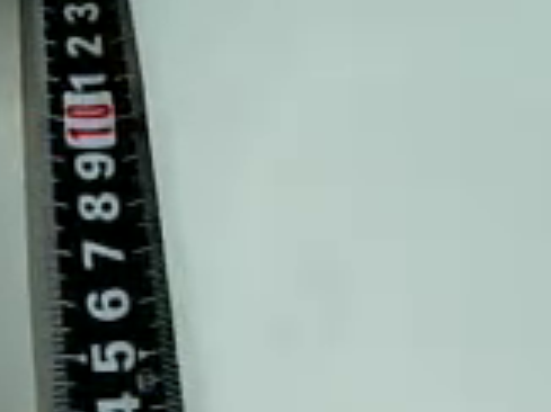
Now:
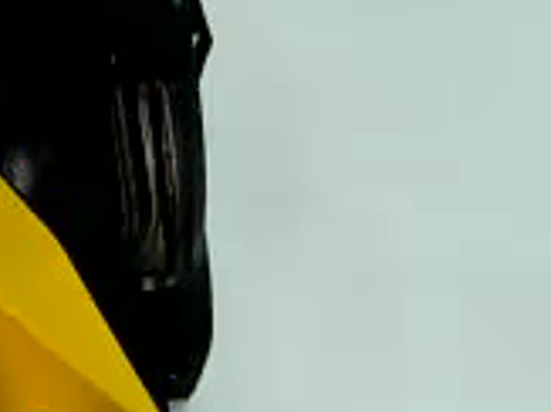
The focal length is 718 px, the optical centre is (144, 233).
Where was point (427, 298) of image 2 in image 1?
out of view
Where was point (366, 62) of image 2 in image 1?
out of view
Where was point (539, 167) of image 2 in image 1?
out of view
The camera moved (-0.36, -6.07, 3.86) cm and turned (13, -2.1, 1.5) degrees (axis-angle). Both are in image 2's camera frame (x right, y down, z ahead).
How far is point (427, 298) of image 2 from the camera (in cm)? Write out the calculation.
Match in image 1: out of view, so can't triangulate
Depth by eye: about 16.4 cm
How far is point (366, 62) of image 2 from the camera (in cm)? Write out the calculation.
Match in image 1: out of view, so can't triangulate
Depth by eye: about 20.9 cm
